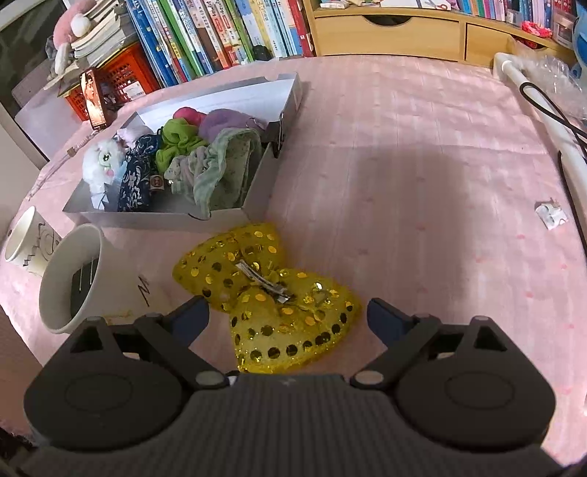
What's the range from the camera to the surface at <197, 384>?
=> It's about 5.7 cm away.
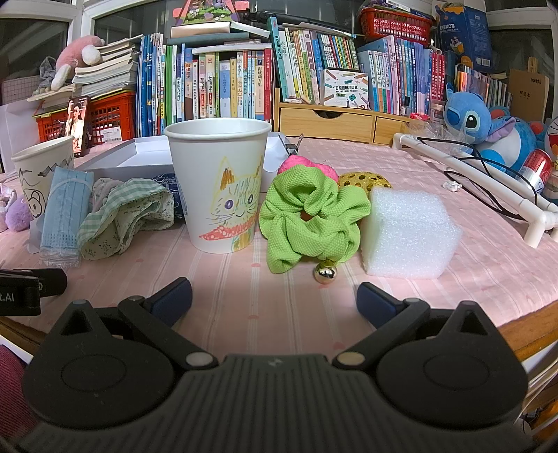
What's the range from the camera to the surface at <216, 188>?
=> It's about 15.8 cm away.
